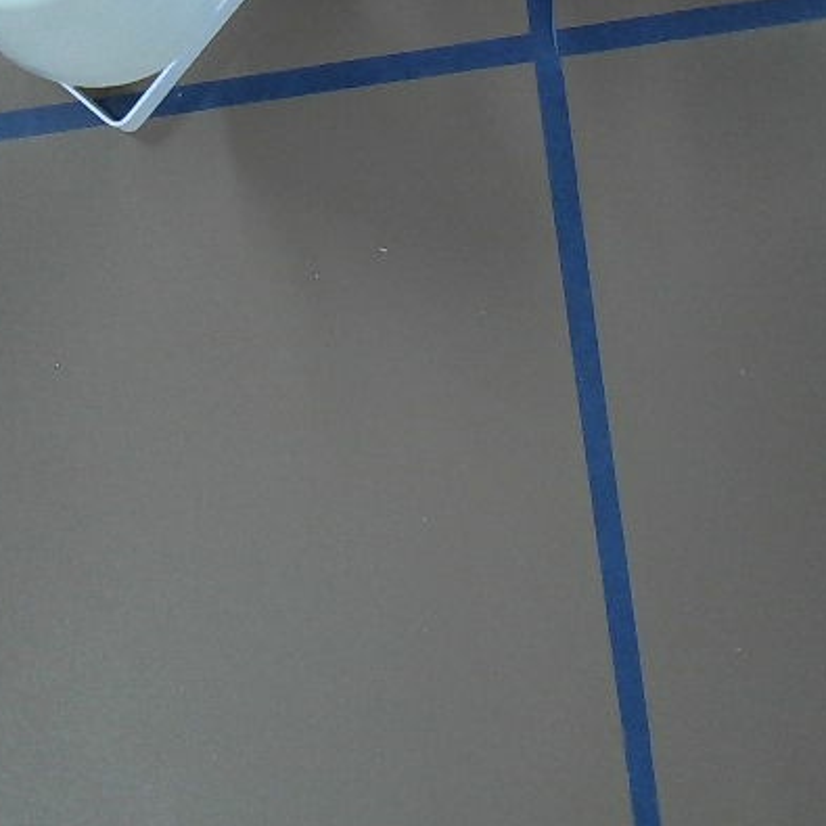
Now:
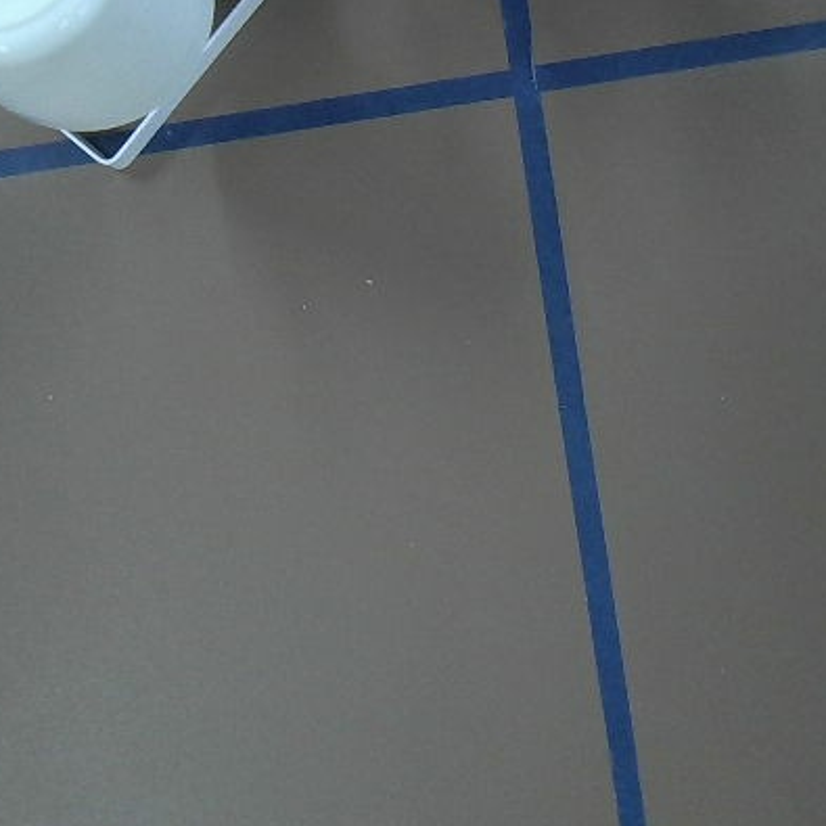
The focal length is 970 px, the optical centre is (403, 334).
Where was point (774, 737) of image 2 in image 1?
[789, 717]
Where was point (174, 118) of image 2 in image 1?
[186, 79]
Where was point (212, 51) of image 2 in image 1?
[226, 10]
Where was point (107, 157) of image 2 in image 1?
[116, 119]
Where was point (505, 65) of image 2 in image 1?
[525, 29]
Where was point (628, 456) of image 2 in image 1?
[645, 432]
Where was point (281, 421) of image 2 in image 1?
[291, 392]
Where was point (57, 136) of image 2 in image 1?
[65, 97]
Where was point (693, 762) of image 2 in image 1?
[706, 742]
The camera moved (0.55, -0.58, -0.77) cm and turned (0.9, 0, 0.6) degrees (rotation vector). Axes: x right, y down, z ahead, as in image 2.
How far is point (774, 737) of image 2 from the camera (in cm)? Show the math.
In image 1: (789, 717)
Lens distortion: small
Corrected for the turn = (789, 717) rotated by (-0.9, 0, -0.6) degrees = (796, 731)
Disparity in x = 796 - 774 = 22 px
Pixels from centre = 796 - 403 = 393 px
Depth = (focal length * move right - pixels from centre * move ahead) / disparity = (970 * 0.55 - 393 * (-0.77)) / 22 = (533.5 - (-302.61)) / 22 = 836.11 / 22 = 38.0 cm
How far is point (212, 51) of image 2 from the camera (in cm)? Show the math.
In image 1: (226, 10)
Lens distortion: small
Corrected for the turn = (226, 10) rotated by (-0.9, 0, -0.6) degrees = (224, 29)
Disparity in y = 29 - 51 = -22 px
Pixels from centre = 29 - 334 = -305 px
Depth = (focal length * move down - pixels from centre * move ahead) / disparity = (970 * (-0.58) - (-305) * (-0.77)) / (-22) = (-562.6 - 234.85) / (-22) = -797.45 / (-22) = 36.2 cm
